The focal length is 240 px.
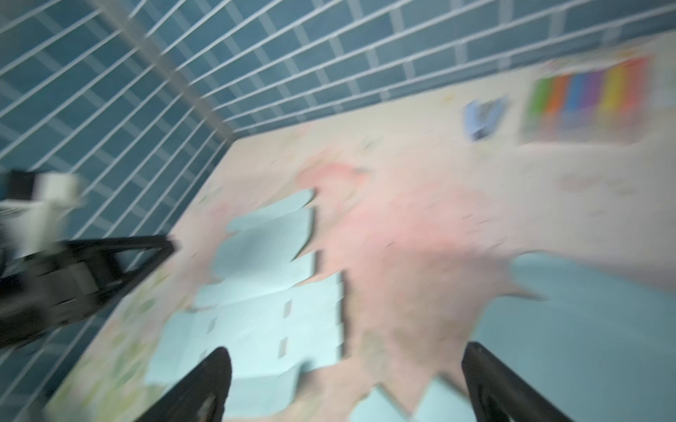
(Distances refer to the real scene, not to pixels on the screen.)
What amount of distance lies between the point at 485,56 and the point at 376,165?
0.26 m

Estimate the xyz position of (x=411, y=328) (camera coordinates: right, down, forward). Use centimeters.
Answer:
(6.9, 10.3, 24.4)

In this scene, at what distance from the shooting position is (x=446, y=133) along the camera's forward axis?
36.9cm

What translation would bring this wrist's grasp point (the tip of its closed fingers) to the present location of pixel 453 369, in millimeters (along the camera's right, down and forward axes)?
(97, 73, 116)

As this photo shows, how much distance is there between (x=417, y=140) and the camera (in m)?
0.39

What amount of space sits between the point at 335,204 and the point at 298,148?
9.08 inches

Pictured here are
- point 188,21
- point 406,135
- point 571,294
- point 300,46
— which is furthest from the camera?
point 188,21

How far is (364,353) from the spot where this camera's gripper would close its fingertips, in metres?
0.18

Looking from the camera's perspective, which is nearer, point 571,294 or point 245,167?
point 571,294

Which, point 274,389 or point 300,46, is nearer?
point 274,389

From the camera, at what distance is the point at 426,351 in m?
0.23

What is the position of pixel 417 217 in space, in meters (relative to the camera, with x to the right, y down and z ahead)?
(0.097, -0.004, 0.313)

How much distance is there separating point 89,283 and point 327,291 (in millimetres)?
233

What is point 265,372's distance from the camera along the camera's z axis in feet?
0.96

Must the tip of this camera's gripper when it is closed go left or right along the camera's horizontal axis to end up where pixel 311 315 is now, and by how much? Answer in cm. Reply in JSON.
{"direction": "left", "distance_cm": 4.1}

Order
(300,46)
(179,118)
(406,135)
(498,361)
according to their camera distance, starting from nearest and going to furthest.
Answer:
(498,361)
(406,135)
(300,46)
(179,118)

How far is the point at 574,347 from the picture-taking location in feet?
0.59

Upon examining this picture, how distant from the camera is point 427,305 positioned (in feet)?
0.82

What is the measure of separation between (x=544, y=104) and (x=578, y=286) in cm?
21.6

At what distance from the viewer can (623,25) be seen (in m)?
0.33

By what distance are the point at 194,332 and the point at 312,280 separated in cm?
22.5

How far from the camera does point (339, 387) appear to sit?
0.804 feet

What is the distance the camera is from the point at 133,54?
0.62m

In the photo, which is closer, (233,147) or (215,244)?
(215,244)

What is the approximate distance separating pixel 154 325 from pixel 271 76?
0.56 meters

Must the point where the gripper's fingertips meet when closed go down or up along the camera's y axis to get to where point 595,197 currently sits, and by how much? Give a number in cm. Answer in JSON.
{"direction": "up", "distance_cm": 7.3}

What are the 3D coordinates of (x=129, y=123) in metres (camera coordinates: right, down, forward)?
(-0.554, -0.235, 0.615)
